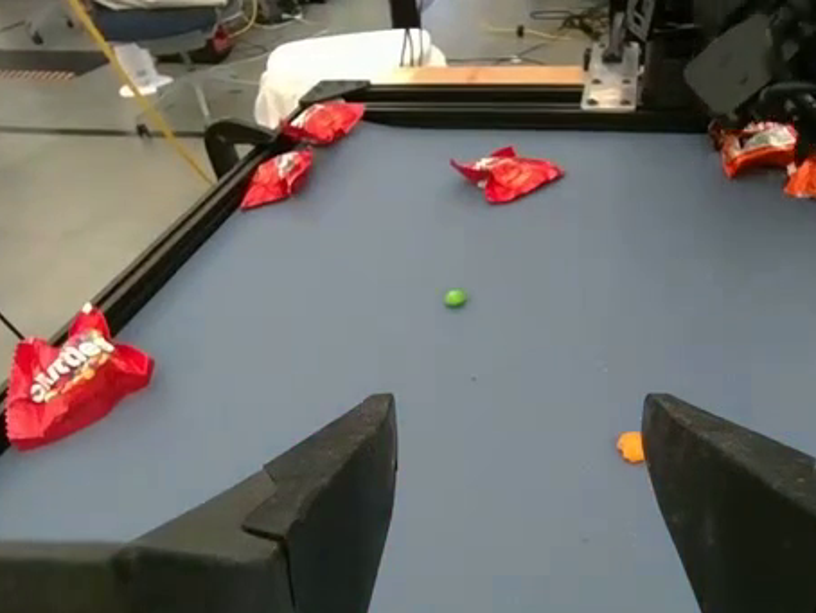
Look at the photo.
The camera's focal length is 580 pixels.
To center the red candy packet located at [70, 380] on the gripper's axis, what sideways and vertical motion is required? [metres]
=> 0.233 m left; 0.082 m down
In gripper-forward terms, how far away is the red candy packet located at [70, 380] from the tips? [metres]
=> roughly 0.196 m
